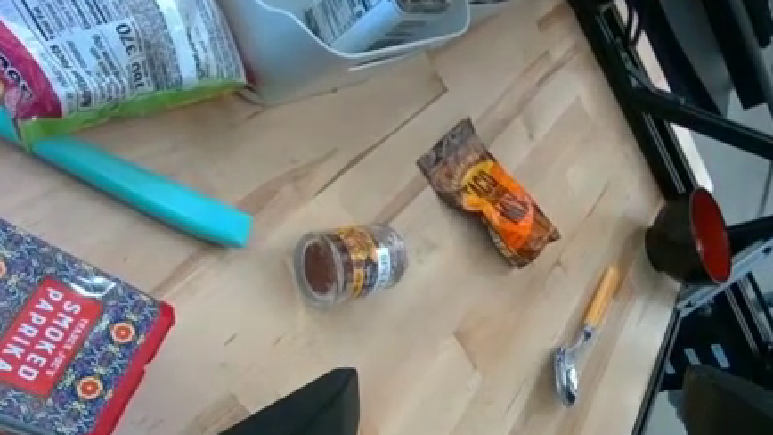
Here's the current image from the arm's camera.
Question: Were the paprika box at pixel 13,327 exchanged with an item placed at the very middle of the picture, in which direction, right or left, would the item be carried?
Answer: Left

Question: If a hand at the photo's centre reaches for the paprika box at pixel 13,327, does it go left or right?
Answer: Left

